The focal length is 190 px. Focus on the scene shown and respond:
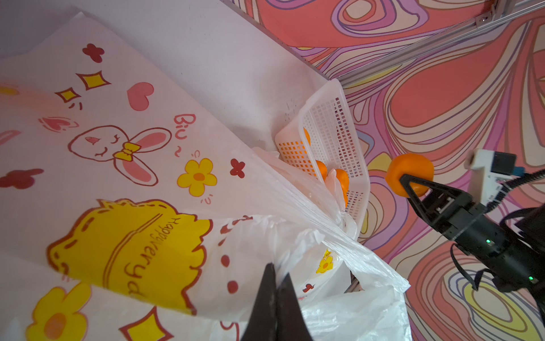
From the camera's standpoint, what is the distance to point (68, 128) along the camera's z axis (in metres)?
0.160

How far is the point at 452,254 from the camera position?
536 mm

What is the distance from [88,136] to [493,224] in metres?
0.523

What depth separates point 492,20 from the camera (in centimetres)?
50.1

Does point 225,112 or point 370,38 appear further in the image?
point 370,38

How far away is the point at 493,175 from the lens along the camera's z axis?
289 millimetres

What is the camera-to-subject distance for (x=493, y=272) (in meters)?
0.298

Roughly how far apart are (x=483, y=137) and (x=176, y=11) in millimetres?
776

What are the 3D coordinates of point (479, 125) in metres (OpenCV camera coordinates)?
(0.570, -0.109, 0.526)

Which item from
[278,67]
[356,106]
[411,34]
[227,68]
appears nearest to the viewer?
[227,68]

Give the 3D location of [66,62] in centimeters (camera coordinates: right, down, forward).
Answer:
(-19.3, -9.2, 17.7)

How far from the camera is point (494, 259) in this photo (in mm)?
288

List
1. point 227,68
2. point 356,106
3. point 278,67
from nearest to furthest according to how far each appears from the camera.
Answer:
1. point 227,68
2. point 278,67
3. point 356,106

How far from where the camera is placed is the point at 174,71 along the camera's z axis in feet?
0.935

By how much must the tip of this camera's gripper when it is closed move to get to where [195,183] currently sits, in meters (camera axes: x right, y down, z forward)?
(-0.073, -0.037, 0.081)

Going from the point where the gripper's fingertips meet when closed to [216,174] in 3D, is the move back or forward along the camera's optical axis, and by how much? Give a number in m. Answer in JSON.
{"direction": "forward", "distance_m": 0.089}

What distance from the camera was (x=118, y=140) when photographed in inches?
6.71

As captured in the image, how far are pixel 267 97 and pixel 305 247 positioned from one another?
401 millimetres

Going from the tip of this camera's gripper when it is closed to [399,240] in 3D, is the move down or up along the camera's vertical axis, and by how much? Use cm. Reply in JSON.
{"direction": "down", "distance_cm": 18.0}

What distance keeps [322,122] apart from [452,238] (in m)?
0.386

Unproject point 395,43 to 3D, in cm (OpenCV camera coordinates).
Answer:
(39.0, -37.2, 60.7)

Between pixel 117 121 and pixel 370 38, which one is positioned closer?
pixel 117 121

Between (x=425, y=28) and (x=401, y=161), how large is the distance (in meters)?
0.463

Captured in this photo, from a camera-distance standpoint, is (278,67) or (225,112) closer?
(225,112)

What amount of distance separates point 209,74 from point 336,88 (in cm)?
32.4

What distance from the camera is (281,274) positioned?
8.4 cm

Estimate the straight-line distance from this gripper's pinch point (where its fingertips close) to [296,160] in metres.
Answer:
0.311
